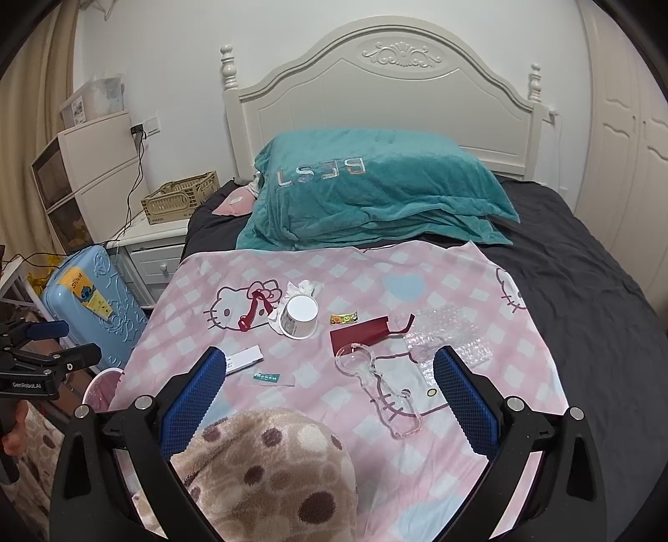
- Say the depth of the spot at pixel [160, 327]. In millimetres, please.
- 467mm
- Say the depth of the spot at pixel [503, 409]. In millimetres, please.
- 62mm
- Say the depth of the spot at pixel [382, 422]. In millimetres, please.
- 304mm
